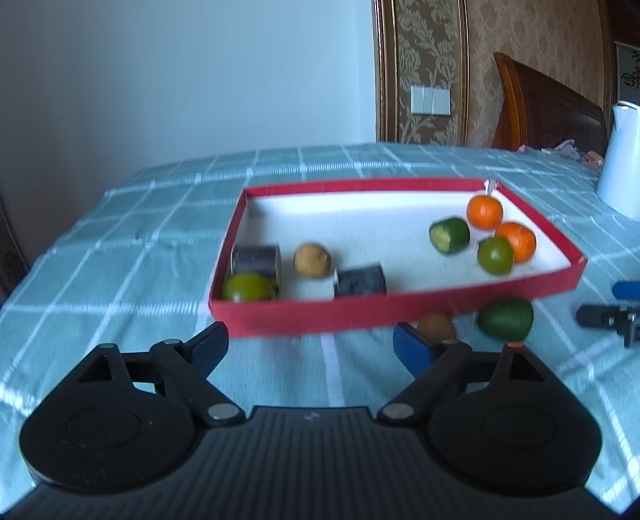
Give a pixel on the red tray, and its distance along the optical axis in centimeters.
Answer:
(360, 310), 17.4 centimeters

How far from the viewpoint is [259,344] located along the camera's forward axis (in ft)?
0.61

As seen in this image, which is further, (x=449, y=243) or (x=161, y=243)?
(x=161, y=243)

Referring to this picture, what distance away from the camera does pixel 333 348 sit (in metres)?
0.18

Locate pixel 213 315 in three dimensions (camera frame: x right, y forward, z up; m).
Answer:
(-0.060, 0.173, -0.038)

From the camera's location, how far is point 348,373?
0.16m

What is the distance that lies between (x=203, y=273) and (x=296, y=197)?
0.443 ft

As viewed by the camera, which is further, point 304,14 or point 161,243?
point 304,14

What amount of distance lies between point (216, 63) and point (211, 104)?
0.12 metres

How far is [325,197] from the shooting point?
33.1 centimetres

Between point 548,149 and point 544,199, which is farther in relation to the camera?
point 548,149

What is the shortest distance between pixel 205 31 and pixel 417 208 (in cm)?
72.4

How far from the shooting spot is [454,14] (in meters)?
0.69

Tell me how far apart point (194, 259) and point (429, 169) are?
41.0 centimetres

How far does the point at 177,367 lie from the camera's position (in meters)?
0.08

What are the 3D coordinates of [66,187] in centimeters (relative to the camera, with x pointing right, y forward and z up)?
(-72.5, 64.6, 19.4)

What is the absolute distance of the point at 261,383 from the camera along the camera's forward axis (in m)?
0.16

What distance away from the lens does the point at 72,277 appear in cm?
25.0
